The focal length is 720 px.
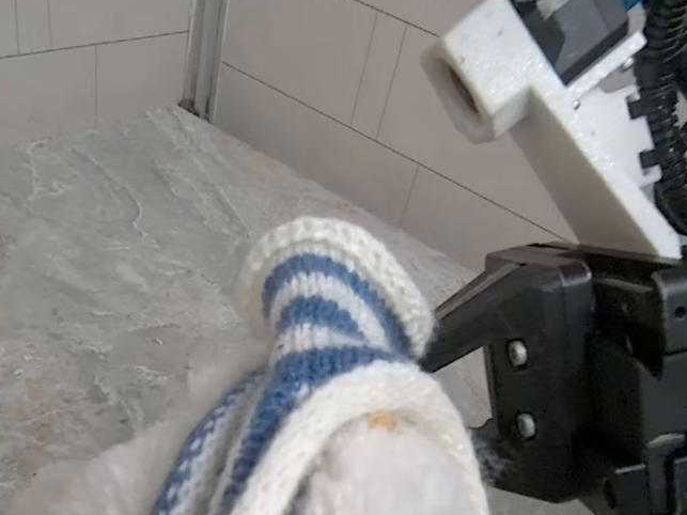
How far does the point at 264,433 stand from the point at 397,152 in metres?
0.779

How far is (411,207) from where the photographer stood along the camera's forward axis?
0.869 m

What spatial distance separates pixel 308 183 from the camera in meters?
0.833

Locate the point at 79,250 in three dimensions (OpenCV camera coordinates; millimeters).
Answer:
(-231, -1, 622)

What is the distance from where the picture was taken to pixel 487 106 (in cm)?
20.6

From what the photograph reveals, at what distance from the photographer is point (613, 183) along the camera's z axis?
205 millimetres

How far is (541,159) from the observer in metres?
0.227

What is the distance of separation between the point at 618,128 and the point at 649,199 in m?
0.023

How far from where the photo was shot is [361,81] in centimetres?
86.0

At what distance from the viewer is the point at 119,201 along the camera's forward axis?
70.5cm

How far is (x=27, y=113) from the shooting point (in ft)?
2.532

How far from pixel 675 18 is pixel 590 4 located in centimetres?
2.3

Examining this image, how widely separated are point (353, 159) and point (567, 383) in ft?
2.301

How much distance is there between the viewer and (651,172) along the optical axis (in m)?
0.217

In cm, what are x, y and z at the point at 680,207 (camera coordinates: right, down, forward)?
(10.3, -1.2, 23.0)

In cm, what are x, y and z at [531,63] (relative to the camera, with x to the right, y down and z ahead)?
(5.0, -4.6, 20.6)

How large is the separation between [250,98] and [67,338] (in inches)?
19.50
